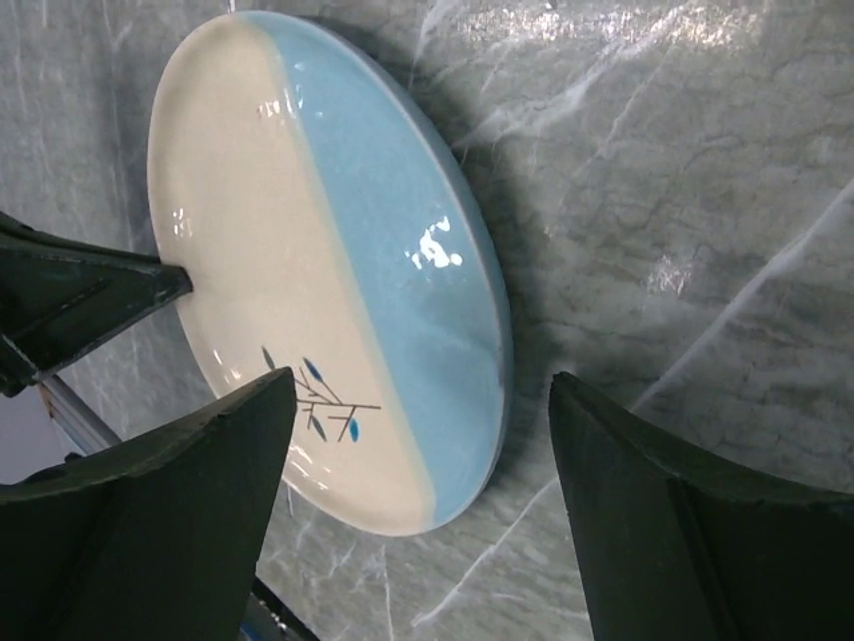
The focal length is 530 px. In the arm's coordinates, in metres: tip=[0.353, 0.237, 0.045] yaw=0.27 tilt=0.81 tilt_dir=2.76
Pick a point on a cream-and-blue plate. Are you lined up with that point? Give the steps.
Cream-and-blue plate: pixel (332, 255)
Where the gripper would land if lowered vertically: (466, 354)
Offset right in the image ≈ -0.061 m
Offset up in the image ≈ 0.021 m
Image right, in the arm's axes = (cos(yaw), sin(yaw)) = (cos(0.27), sin(0.27)) = (0.964, 0.267)
Image up, in the arm's axes = (-sin(yaw), cos(yaw)) = (-0.267, 0.964)
Move = offset right * image right + offset up * image up = -0.061 * (0.964, 0.267) + 0.021 * (-0.267, 0.964) = (-0.064, 0.004) m
New position = tip + move = (0.353, 0.237) + (-0.064, 0.004) = (0.289, 0.241) m
Distance to move = sqrt((-0.064)^2 + 0.004^2) = 0.064 m
Lined up (within 0.02 m)? 0.064 >= 0.02, so no
